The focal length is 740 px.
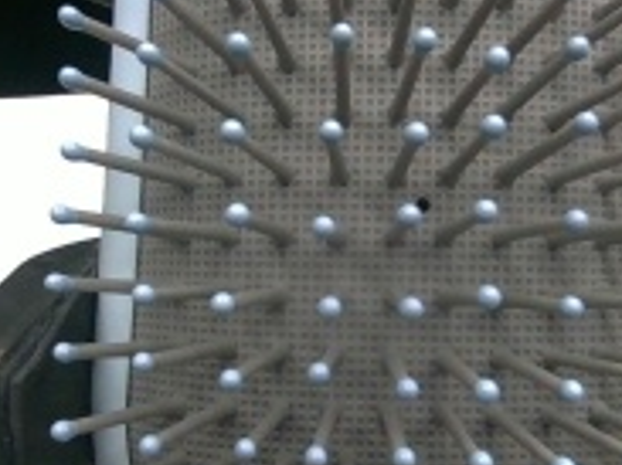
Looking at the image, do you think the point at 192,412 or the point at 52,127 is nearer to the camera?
the point at 192,412

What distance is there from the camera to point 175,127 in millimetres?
86

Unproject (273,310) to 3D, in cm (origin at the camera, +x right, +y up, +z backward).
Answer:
(-0.4, -0.9, -8.5)

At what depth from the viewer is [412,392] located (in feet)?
0.257

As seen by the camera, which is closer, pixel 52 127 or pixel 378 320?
pixel 378 320

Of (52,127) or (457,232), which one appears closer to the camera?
(457,232)

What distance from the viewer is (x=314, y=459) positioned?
77mm

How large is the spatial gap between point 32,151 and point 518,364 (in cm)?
38.2

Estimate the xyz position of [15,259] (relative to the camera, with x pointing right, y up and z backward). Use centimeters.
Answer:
(-12.7, -1.2, -32.0)

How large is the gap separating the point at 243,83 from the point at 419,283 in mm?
31

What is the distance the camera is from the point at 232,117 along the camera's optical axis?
0.086 meters

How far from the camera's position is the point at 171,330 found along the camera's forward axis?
0.273ft

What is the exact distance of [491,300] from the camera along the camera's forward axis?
0.263ft

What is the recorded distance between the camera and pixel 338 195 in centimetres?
8.7

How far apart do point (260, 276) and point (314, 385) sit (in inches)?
0.55

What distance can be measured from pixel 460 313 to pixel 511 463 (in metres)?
0.018

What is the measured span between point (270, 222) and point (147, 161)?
0.015 meters

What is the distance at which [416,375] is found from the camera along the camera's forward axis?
8.4 cm

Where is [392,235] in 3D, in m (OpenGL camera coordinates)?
(0.009, 0.000, -0.084)

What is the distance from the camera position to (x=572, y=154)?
0.287 feet
